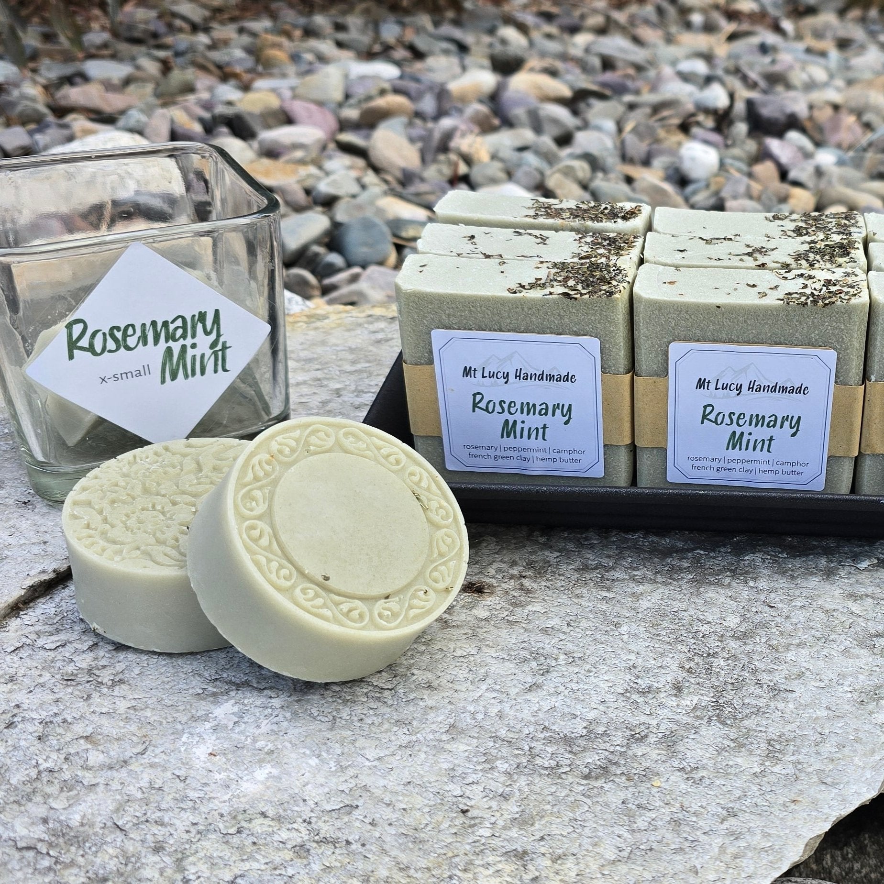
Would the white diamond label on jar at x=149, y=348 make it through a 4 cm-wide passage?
No.
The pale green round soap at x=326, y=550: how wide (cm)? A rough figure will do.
7 cm.
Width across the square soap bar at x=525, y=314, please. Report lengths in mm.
74 mm.
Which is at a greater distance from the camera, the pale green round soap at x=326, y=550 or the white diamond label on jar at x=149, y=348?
The white diamond label on jar.
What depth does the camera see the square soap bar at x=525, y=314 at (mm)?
462 mm.
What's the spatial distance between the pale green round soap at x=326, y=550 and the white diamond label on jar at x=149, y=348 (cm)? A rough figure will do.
11 cm.
